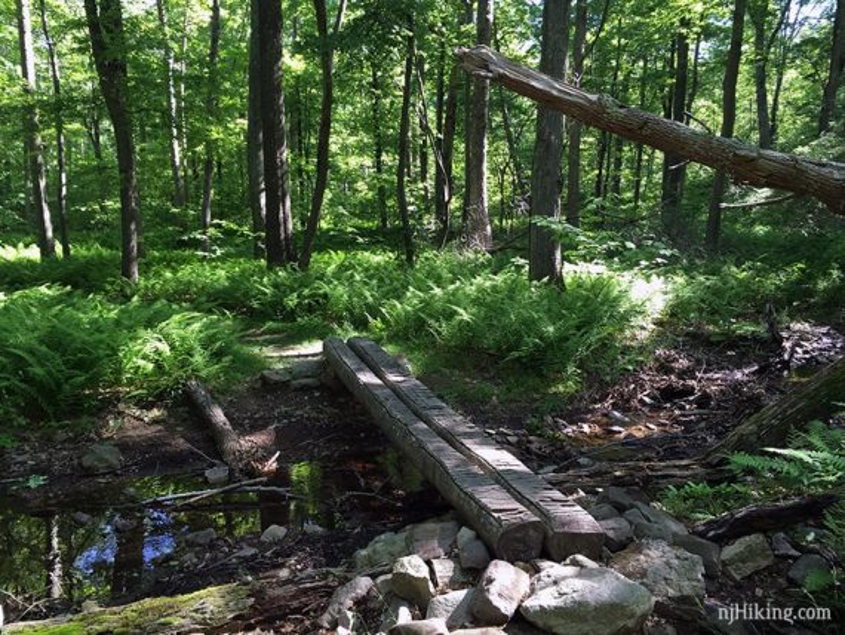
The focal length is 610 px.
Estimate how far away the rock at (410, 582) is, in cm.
346.7
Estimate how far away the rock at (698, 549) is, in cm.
359.6
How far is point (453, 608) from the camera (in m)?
3.27
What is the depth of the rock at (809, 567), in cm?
329.1
